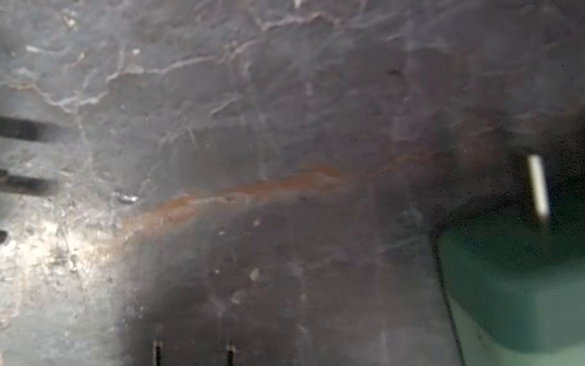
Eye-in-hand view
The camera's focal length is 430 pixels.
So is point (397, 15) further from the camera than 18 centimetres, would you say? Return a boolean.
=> False
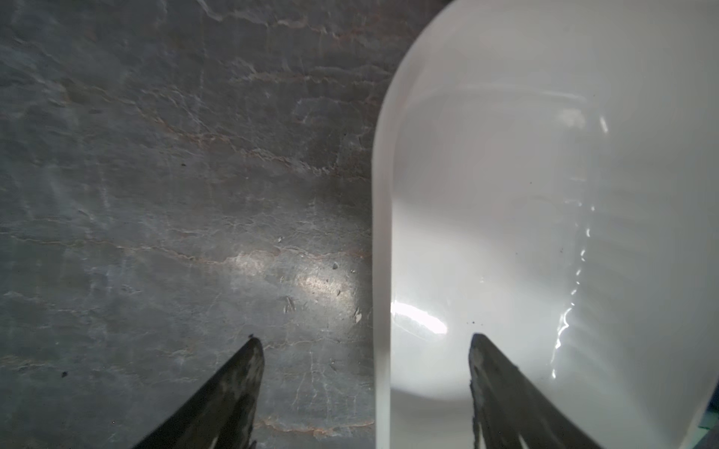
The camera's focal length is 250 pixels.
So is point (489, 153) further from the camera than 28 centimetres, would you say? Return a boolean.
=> False
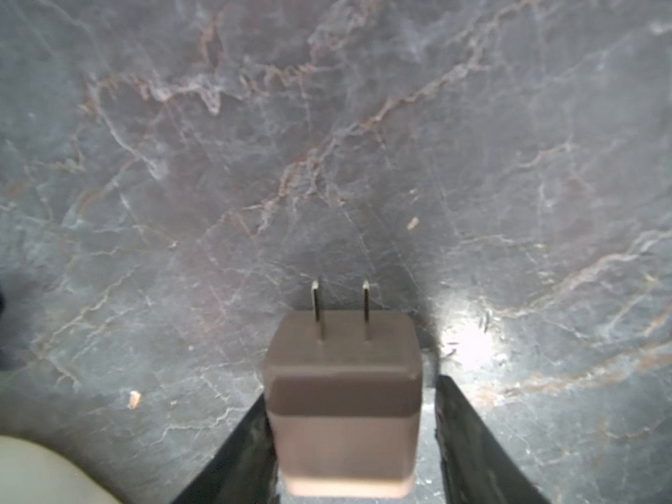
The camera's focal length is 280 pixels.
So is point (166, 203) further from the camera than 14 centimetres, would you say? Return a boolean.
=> False
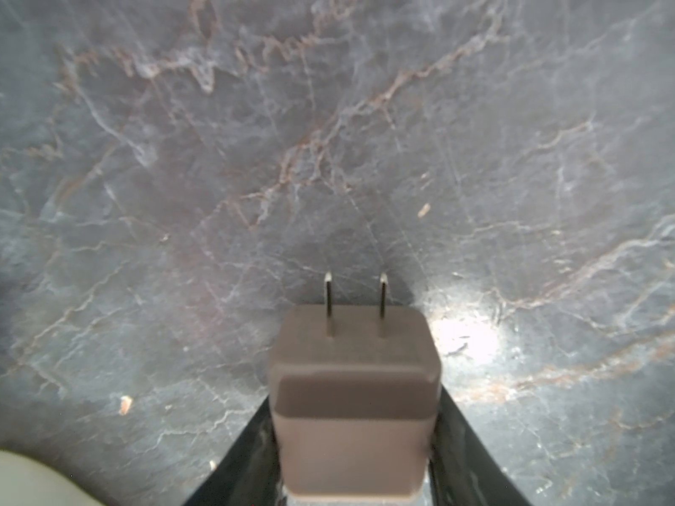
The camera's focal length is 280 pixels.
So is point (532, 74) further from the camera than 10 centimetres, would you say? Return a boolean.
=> False
